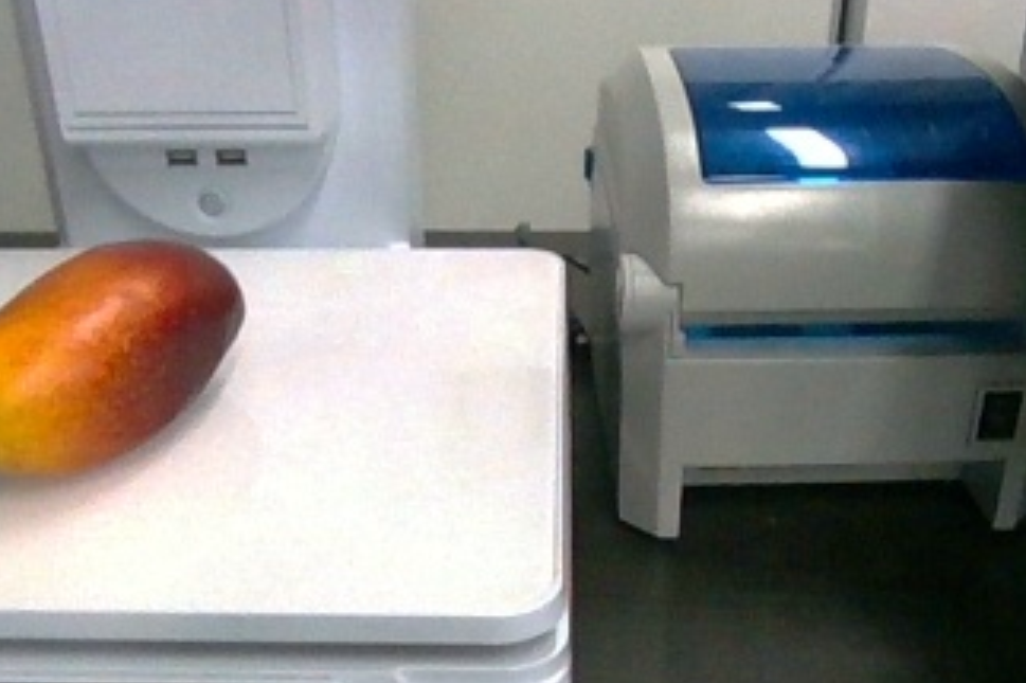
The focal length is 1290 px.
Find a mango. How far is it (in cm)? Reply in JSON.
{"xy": [84, 357], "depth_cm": 38.3}
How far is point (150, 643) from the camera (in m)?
0.349
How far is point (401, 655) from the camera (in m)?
0.351
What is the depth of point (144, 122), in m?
0.598
